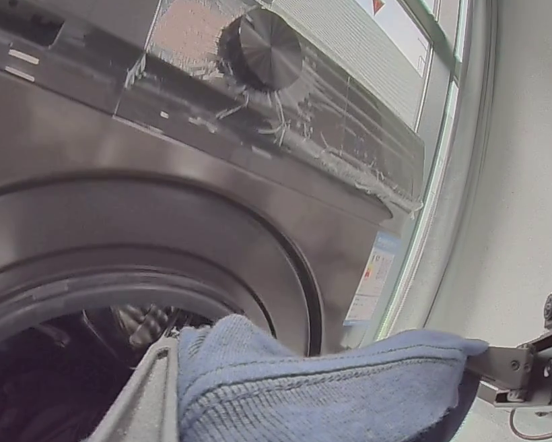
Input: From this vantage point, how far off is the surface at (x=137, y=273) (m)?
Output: 0.216 m
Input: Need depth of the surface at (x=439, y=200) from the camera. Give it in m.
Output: 2.131 m
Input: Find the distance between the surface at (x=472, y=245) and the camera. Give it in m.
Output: 2.220 m
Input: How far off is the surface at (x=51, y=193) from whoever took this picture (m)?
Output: 0.166 m
